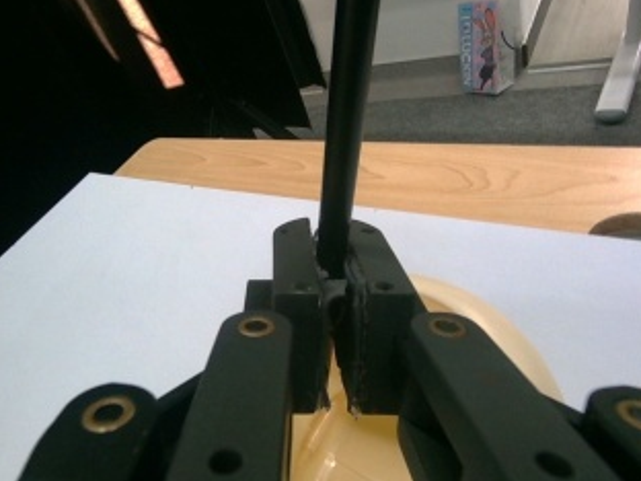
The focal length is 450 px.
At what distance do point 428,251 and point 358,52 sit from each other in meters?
0.209

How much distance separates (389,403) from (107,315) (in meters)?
0.312

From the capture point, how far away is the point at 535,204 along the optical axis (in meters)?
0.303

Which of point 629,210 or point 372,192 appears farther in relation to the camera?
point 372,192

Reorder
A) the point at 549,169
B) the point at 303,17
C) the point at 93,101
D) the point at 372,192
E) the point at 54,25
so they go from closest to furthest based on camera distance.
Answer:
the point at 549,169, the point at 372,192, the point at 54,25, the point at 93,101, the point at 303,17

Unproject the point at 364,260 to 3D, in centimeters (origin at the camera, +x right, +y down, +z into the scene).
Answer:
(0.9, 0.4, 9.0)

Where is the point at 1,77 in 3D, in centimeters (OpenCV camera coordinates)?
(-72.2, -37.0, 94.4)

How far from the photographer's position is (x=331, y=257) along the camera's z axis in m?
0.096

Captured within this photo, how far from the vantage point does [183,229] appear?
1.253ft

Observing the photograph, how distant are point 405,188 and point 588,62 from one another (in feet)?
4.332

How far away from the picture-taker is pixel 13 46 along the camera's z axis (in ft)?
3.184

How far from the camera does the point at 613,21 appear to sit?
4.784ft

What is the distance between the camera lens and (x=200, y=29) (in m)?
1.270

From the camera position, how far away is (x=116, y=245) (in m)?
0.400

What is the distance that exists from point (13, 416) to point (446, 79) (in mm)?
1520

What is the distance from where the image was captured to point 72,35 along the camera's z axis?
111.4 centimetres

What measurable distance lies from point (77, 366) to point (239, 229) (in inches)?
6.16

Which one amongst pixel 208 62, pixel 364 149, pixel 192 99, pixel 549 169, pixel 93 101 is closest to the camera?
pixel 549 169

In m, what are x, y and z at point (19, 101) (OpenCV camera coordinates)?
(-0.704, -0.325, 0.982)

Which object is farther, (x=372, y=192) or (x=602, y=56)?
(x=602, y=56)

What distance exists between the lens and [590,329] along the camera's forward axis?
21.2 centimetres

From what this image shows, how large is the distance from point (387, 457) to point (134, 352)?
190mm
